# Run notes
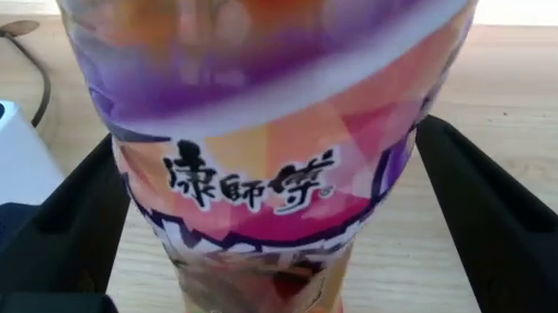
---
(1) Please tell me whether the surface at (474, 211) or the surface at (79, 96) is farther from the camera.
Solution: surface at (79, 96)
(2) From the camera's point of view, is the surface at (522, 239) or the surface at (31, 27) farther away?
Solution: surface at (31, 27)
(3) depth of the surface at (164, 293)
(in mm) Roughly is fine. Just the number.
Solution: 188
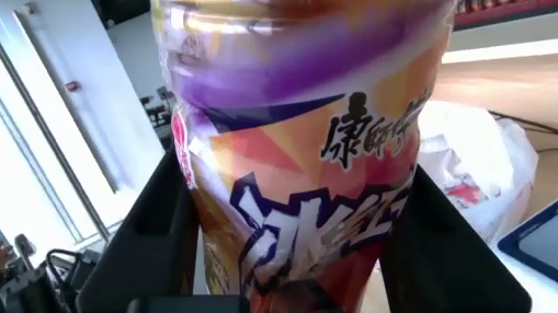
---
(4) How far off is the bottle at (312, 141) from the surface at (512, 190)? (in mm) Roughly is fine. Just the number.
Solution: 485
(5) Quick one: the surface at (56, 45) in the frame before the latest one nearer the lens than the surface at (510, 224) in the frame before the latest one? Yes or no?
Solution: No
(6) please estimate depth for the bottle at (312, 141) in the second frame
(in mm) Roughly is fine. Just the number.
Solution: 67
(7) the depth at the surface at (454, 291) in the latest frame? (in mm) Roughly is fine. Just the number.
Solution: 70
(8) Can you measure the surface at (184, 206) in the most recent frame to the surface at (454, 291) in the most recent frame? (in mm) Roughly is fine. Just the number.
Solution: 59
